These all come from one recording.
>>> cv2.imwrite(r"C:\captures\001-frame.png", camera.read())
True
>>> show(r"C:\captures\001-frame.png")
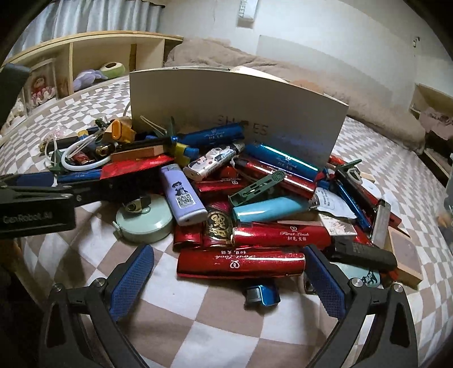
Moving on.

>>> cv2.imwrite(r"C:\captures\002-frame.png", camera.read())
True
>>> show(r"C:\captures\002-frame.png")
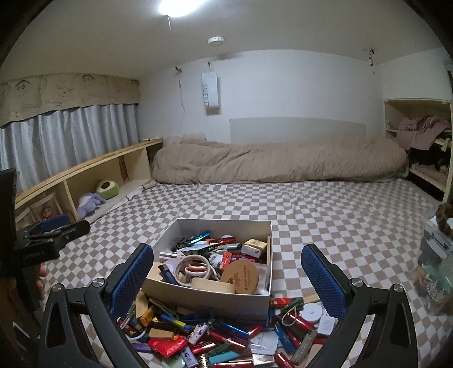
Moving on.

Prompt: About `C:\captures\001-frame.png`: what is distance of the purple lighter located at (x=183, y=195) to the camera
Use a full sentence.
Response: Seen from the camera, the purple lighter located at (x=183, y=195) lies at a depth of 13.5 centimeters.

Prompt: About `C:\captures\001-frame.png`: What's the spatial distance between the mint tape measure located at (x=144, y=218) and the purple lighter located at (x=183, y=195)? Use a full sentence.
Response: A straight line from the mint tape measure located at (x=144, y=218) to the purple lighter located at (x=183, y=195) would be 3.5 centimeters long.

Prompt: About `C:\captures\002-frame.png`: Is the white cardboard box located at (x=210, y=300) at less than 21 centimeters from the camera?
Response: no

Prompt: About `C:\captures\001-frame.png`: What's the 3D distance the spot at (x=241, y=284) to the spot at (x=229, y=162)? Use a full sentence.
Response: From the spot at (x=241, y=284) to the spot at (x=229, y=162) it is 12.4 centimeters.

